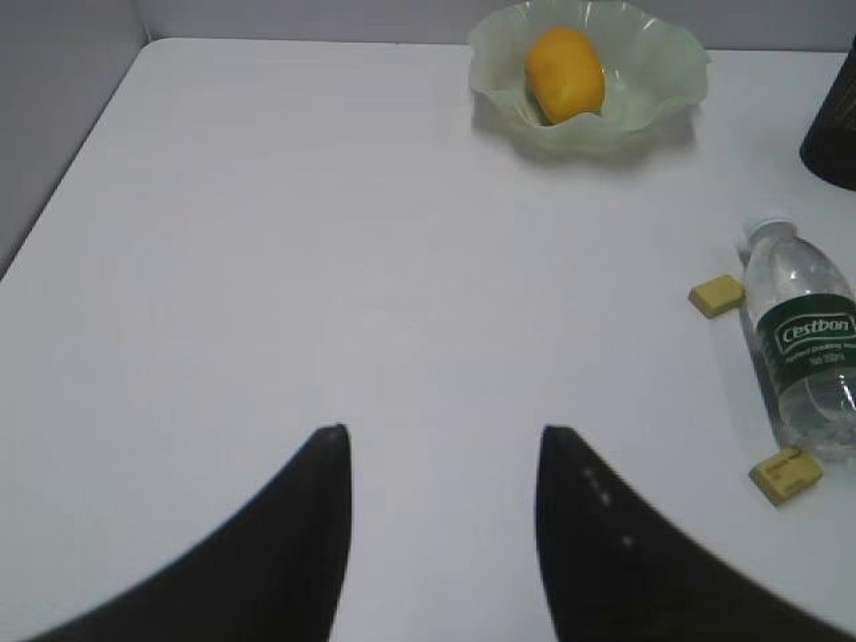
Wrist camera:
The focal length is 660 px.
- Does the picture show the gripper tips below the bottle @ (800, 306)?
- Yes.
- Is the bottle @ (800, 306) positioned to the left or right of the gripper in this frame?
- Right.
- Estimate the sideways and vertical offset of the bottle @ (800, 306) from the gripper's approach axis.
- Right 21.2 cm, then down 7.1 cm.
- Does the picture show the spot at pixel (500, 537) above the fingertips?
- No.
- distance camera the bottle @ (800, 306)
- 38.6 cm.
